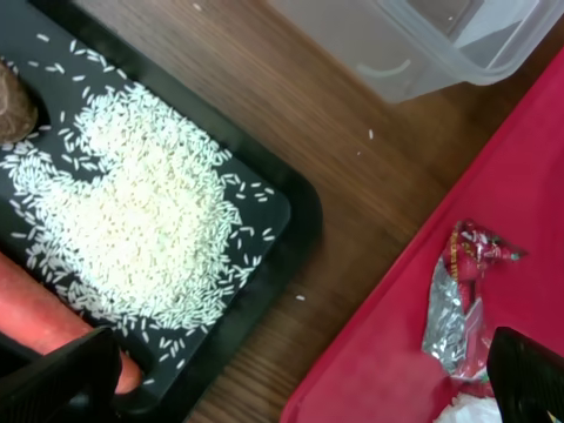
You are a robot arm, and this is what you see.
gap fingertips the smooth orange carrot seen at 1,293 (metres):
0.181
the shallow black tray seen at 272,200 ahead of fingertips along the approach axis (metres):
0.151
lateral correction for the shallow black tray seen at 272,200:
left
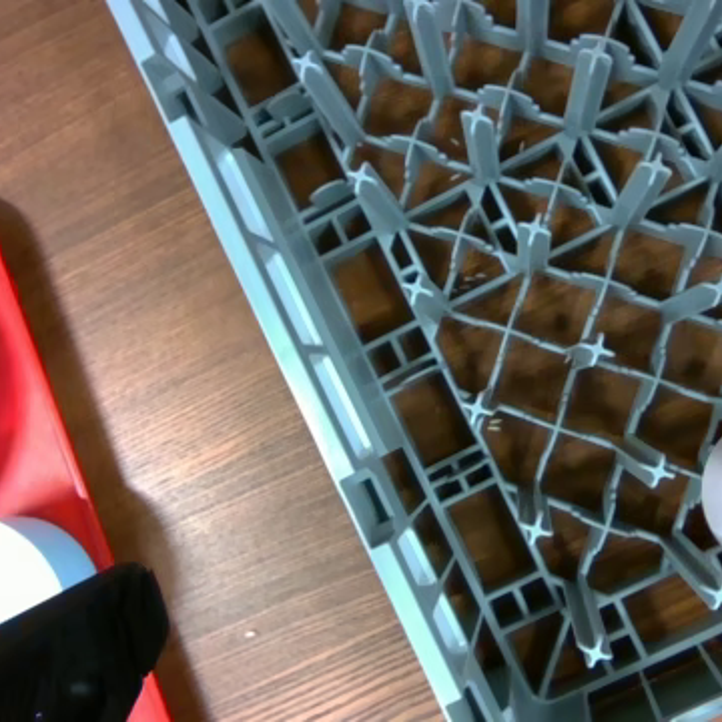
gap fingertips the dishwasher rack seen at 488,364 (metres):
0.244
